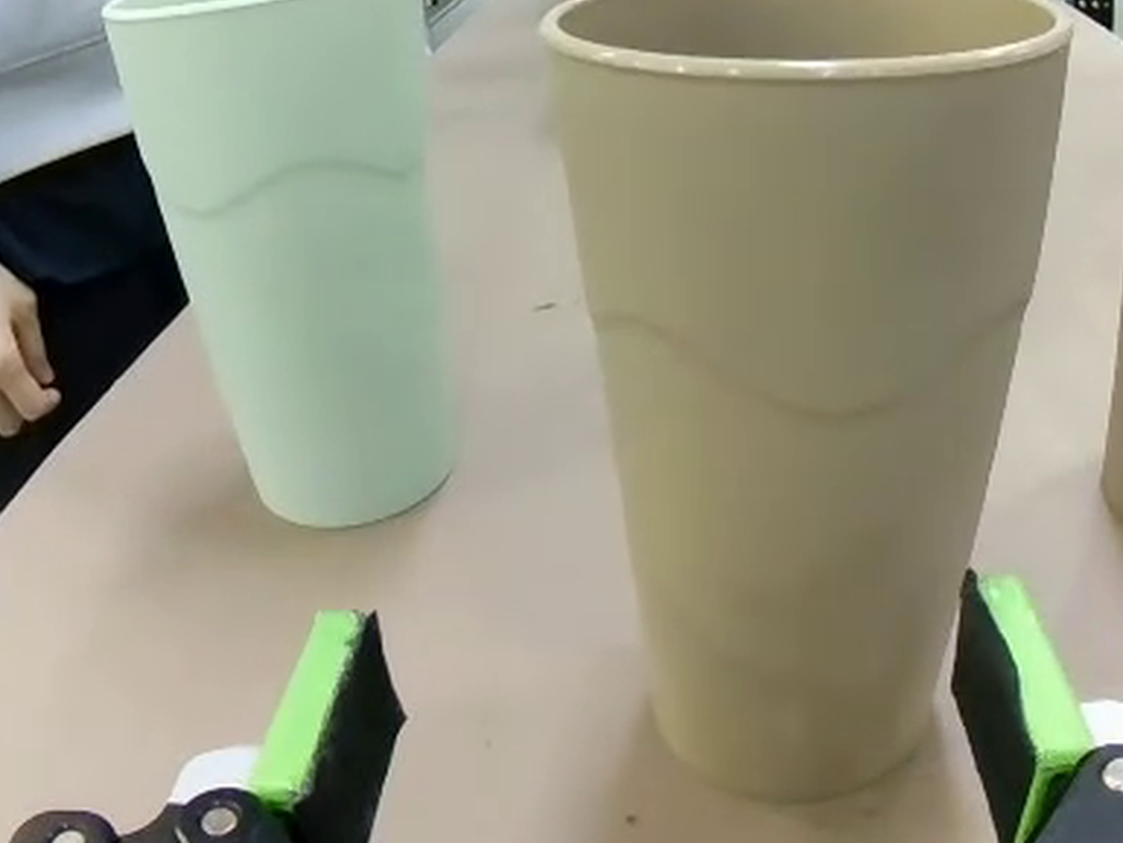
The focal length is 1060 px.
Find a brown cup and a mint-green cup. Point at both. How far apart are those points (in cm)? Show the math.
Brown cup: at (812, 275), depth ≈ 14.5 cm
Mint-green cup: at (272, 77), depth ≈ 24.8 cm
Gap in the image plane ≈ 11.8 cm
Depth gap = 24.8 - 14.5 = 10.3 cm
Total distance = √(gap in the image plane² + depth gap²) = √(11.8² + 10.3²) = 15.7 cm
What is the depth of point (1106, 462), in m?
0.285
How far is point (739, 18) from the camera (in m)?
0.207
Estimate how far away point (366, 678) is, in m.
0.120
